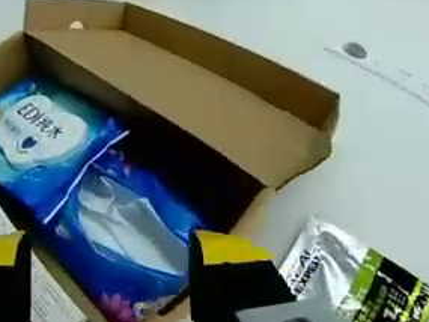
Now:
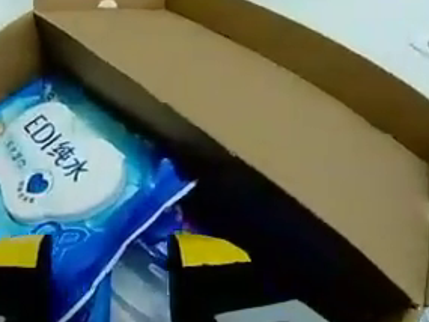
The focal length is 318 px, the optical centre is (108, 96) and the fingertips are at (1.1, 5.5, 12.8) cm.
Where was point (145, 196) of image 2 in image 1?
[99, 142]
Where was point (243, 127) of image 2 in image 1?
[176, 105]
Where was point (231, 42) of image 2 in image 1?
[169, 53]
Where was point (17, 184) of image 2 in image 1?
[15, 145]
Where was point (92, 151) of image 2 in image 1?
[65, 121]
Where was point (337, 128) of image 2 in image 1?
[247, 108]
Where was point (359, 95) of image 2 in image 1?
[264, 86]
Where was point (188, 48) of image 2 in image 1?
[133, 56]
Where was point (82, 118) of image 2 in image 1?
[58, 102]
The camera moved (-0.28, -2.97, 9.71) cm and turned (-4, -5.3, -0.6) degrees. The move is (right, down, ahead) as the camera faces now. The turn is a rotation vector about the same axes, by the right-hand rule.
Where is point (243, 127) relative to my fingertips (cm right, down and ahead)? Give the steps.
In image 1: (176, 105)
Lens distortion: too large to triangulate
Depth ≈ 13.4 cm
Right of the camera ≈ 6.1 cm
Down from the camera ≈ 1.4 cm
Offset = (right, down, depth) - fingertips = (6.1, 1.4, 13.4) - (1.1, 5.5, 12.8) = (5.0, -4.1, 0.6) cm
Between the fingers? no
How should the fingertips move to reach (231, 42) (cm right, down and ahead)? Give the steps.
In image 1: (169, 53)
Lens distortion: too large to triangulate
Depth ≈ 25.6 cm
Right of the camera ≈ 10.5 cm
Down from the camera ≈ -4.7 cm
Offset = (right, down, depth) - fingertips = (10.5, -4.7, 25.6) - (1.1, 5.5, 12.8) = (9.4, -10.2, 12.8) cm
Between the fingers? no
